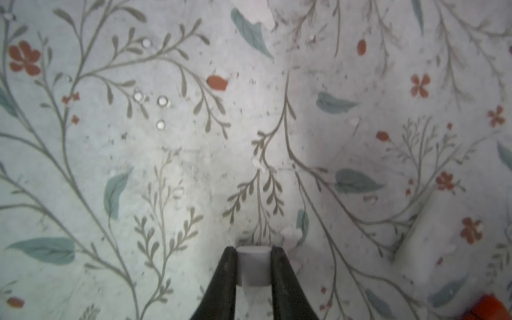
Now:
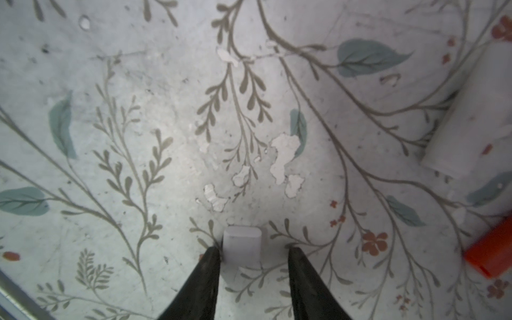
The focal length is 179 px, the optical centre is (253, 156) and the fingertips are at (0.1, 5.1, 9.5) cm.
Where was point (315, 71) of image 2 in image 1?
[318, 185]
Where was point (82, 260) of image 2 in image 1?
[85, 315]
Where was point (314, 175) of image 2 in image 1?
[310, 263]
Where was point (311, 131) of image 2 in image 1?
[311, 227]
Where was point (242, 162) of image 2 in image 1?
[255, 244]
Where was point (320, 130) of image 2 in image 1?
[318, 228]
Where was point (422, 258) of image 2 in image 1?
out of view
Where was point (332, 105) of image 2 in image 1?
[329, 211]
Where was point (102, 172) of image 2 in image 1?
[135, 235]
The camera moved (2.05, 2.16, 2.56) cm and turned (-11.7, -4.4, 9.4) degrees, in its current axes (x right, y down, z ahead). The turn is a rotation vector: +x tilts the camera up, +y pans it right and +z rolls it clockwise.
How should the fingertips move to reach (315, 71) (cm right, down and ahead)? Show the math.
Match in image 1: (318, 185)
Lens distortion: small, but non-square pixels can throw off triangulation
Depth ≈ 7.7 cm
Right of the camera ≈ 2.6 cm
Down from the camera ≈ -3.4 cm
Offset = (right, down, depth) − fingertips = (2.6, -3.4, 7.7) − (0.1, 5.1, 9.5) = (2.5, -8.5, -1.8) cm
Between the fingers? no
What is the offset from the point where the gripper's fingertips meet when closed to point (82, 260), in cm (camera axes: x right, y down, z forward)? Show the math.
Match in image 1: (85, 315)
Lens distortion: small
Without the rotation = (85, 315) rotated by (11.7, 4.4, -9.4) degrees = (150, 271)
Shift in x = 150 − 82 = 68 px
Pixels from centre = 150 − 253 = -103 px
Depth = (focal length × move right − pixels from centre × move ahead) / shift = (179 × 2.05 − (-103) × 2.56) / 68 = (366.95 − (-263.68)) / 68 = 630.63 / 68 = 9.3 cm
Right of the camera ≈ -8.9 cm
Down from the camera ≈ 5.0 cm
Offset = (right, down, depth) − fingertips = (-8.9, 5.0, 9.3) − (0.1, 5.1, 9.5) = (-9.0, -0.1, -0.2) cm
Between the fingers? no
